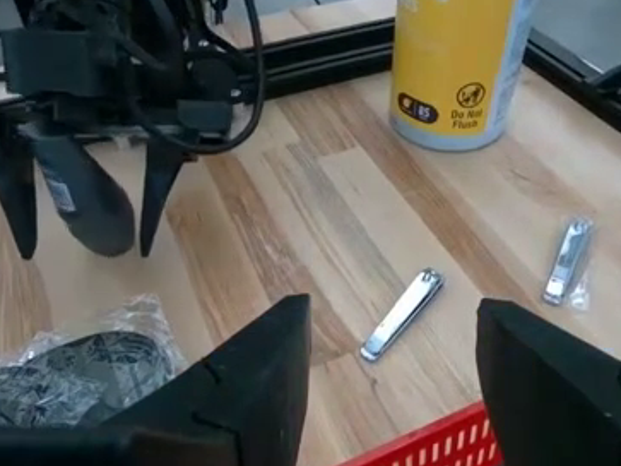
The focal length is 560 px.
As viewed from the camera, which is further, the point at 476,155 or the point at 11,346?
the point at 476,155

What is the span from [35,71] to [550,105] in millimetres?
446

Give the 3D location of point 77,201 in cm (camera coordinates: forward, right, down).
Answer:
(33.1, -13.5, -1.9)

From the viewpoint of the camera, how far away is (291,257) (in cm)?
40.0

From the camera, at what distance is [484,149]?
480 millimetres

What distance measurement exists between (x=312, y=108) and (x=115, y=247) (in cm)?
24.5

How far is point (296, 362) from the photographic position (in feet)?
0.291

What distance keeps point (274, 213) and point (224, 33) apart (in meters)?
0.305

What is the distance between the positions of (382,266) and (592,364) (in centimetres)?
31.6

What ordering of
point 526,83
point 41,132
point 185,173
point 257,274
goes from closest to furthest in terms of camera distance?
point 41,132, point 257,274, point 185,173, point 526,83

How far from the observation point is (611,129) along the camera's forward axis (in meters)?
0.497

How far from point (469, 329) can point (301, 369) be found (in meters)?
0.278

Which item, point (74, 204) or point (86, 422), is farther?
point (74, 204)

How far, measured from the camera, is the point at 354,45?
23.34 inches

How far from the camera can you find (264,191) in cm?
45.0

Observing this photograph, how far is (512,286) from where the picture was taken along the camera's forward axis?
0.373m

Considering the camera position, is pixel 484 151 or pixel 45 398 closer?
pixel 45 398

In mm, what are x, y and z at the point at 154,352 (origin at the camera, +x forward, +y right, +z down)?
(322, -88, 67)

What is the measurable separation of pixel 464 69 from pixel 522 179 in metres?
0.103

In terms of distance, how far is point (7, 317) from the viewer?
1.217ft

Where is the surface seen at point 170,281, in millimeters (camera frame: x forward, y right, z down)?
(387, -95, 33)

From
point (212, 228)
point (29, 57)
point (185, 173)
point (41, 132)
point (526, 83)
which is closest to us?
point (29, 57)

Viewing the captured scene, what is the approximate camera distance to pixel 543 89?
0.545 m
